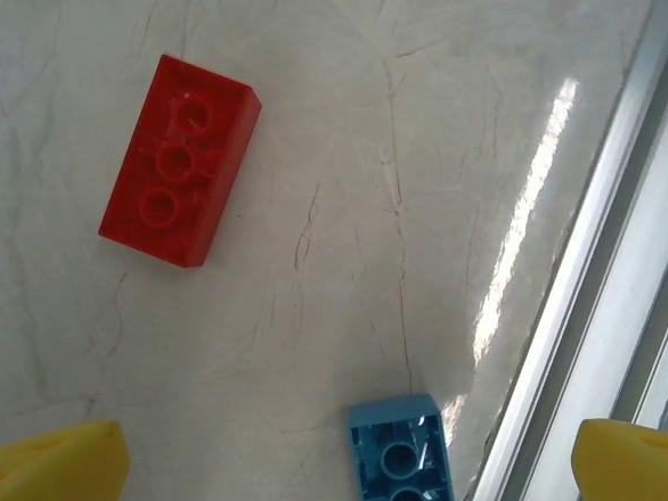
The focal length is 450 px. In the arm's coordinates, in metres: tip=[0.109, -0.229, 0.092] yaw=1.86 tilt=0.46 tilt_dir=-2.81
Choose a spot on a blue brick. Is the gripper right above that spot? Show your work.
Blue brick: at (396, 433)
Spot straight below the gripper: (352, 368)
Gap right in the image ≈ 0.015 m
Gap up in the image ≈ -0.018 m
Image right, in the arm's axes = (cos(yaw), sin(yaw)) = (cos(1.86), sin(1.86)) = (-0.285, 0.958)
Image up, in the arm's axes = (-sin(yaw), cos(yaw)) = (-0.958, -0.285)
Move = gap right × image right + gap up × image up = 0.015 × (-0.285, 0.958) + (-0.018) × (-0.958, -0.285) = (0.013, 0.019) m
Target = tip + move = (0.109, -0.229) + (0.013, 0.019) = (0.122, -0.210) m
Distance to move = √(0.013² + 0.019²) = 0.023 m
Lined up (within 0.02 m)? 0.023 ≥ 0.02, so no
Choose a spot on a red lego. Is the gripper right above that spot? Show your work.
Red lego: at (198, 114)
Spot straight below the gripper: (352, 368)
Gap right in the image ≈ -0.051 m
Gap up in the image ≈ 0.089 m
Image right, in the arm's axes = (cos(yaw), sin(yaw)) = (cos(1.86), sin(1.86)) = (-0.285, 0.958)
Image up, in the arm's axes = (-sin(yaw), cos(yaw)) = (-0.958, -0.285)
Move = gap right × image right + gap up × image up = -0.051 × (-0.285, 0.958) + 0.089 × (-0.958, -0.285) = (-0.071, -0.074) m
Target = tip + move = (0.109, -0.229) + (-0.071, -0.074) = (0.038, -0.303) m
Distance to move = √((-0.071)² + (-0.074)²) = 0.103 m
Lined up (within 0.02 m)? 0.103 ≥ 0.02, so no
